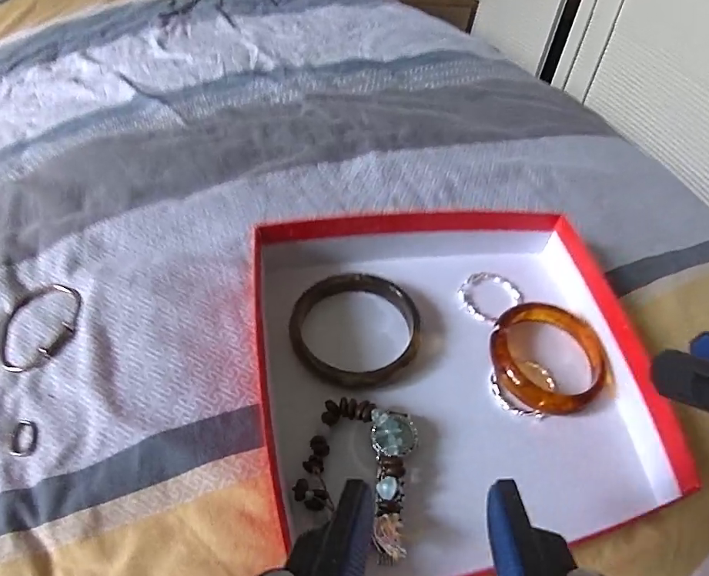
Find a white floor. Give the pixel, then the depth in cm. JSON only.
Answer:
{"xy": [592, 467], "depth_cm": 22.1}

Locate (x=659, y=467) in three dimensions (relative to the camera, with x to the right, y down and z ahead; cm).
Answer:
(16.7, 9.5, 20.7)

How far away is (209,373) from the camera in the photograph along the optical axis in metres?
0.243

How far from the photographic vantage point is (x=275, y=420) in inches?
8.82

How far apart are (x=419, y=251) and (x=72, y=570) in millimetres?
274

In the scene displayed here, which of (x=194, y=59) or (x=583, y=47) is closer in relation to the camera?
(x=194, y=59)

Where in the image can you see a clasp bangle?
(41,329)

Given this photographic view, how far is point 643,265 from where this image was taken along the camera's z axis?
0.328 m

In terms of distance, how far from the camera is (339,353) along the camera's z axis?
25.9cm

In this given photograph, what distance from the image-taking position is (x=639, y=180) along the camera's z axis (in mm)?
431

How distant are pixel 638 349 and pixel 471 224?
0.131m

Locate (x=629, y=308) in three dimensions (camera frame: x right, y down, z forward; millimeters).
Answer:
(192, 9, 294)

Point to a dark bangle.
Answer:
(355, 342)

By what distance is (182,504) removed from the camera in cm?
19.5

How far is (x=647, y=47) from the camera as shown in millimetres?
972

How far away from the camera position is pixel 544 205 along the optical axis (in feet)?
1.197

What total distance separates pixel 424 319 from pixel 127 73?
0.551 meters

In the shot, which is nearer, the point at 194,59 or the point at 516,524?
the point at 516,524

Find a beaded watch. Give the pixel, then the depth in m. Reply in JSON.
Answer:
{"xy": [388, 460], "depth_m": 0.215}

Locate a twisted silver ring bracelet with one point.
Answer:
[489,296]

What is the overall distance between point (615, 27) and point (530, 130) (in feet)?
3.189

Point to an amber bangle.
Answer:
[550,369]
